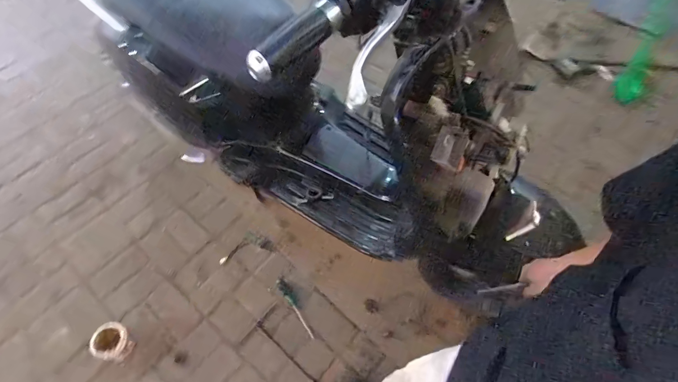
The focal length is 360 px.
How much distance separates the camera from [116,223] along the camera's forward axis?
1383 mm

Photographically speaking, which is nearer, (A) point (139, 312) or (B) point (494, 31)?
(B) point (494, 31)

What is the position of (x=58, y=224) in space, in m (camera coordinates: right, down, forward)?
(-1.135, 0.136, 1.461)

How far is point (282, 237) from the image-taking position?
4.677 ft

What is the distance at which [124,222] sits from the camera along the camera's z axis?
1.389 meters

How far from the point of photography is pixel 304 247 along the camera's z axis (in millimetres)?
1427

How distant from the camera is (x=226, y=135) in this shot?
1062mm

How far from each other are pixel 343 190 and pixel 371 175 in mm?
97

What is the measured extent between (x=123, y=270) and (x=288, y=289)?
2.049 feet

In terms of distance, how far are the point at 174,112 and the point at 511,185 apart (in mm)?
916

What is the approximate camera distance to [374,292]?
1285mm

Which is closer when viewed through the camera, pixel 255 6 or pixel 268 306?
pixel 255 6

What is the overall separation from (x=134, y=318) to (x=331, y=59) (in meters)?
1.089

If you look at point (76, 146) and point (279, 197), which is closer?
point (279, 197)

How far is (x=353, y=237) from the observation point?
1008 mm

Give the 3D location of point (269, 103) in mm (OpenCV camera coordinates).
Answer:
(-208, -263, 1085)

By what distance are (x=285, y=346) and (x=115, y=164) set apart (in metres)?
1.103

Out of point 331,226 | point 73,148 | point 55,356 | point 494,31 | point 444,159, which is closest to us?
point 444,159

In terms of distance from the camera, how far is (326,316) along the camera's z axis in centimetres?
124.4

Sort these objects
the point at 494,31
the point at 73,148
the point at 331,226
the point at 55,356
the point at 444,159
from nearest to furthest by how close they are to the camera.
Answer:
1. the point at 444,159
2. the point at 494,31
3. the point at 331,226
4. the point at 55,356
5. the point at 73,148

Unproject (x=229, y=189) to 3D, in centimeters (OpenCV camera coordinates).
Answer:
(-44.4, -0.6, 146.4)

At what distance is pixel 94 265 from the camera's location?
131.4cm

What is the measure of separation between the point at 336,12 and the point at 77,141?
1.748m
